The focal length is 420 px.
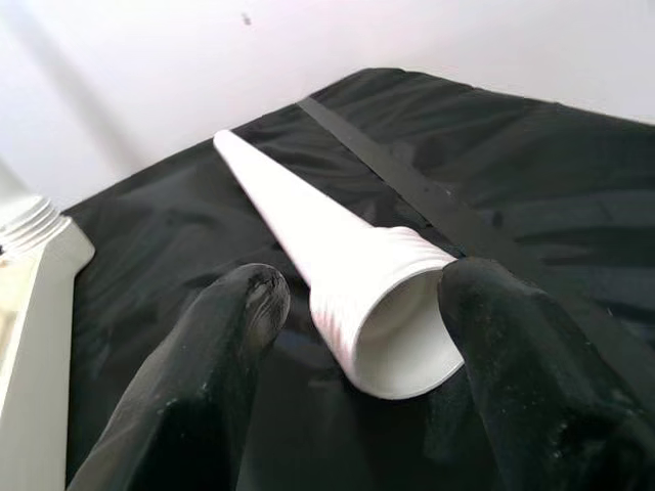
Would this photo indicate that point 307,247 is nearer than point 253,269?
No

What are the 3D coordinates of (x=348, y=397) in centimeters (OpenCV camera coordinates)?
(0.9, 6.4, 16.4)

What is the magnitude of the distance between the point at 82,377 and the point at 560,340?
269mm

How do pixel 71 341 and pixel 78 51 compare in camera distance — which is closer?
pixel 71 341

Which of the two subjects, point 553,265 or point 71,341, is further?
point 71,341

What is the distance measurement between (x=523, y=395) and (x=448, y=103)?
0.341 metres

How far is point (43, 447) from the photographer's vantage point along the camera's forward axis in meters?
0.188

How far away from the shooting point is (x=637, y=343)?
0.139m

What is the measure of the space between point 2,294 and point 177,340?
0.357m

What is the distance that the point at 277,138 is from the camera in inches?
19.36

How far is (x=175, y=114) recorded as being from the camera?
57.6 cm

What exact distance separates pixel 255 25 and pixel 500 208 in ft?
1.476

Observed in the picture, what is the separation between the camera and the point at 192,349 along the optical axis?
0.064 metres

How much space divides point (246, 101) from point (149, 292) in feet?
1.206

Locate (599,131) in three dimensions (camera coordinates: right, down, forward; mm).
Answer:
(165, -64, 246)

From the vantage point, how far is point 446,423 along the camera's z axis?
0.466ft

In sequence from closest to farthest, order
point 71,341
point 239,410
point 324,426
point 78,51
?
point 239,410
point 324,426
point 71,341
point 78,51

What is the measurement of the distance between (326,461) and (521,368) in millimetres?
107

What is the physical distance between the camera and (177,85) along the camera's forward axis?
1.841 ft

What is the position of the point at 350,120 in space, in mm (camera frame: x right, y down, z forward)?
(27, -126, 439)

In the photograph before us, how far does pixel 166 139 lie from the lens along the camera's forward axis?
1.939ft

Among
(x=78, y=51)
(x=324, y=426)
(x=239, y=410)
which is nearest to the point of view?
(x=239, y=410)

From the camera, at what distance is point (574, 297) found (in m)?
0.164
